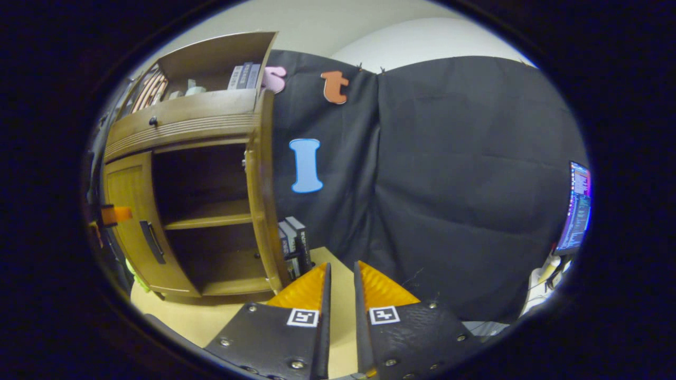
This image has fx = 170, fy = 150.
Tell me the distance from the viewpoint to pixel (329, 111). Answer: About 866 mm from the camera.
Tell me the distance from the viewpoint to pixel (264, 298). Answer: About 462 mm from the camera.
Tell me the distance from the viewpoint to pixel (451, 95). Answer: About 573 mm from the camera.
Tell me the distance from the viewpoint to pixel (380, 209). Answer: About 973 mm from the camera.
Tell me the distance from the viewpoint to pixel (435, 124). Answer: About 676 mm from the camera.
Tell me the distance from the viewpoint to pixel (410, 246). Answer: About 792 mm from the camera.
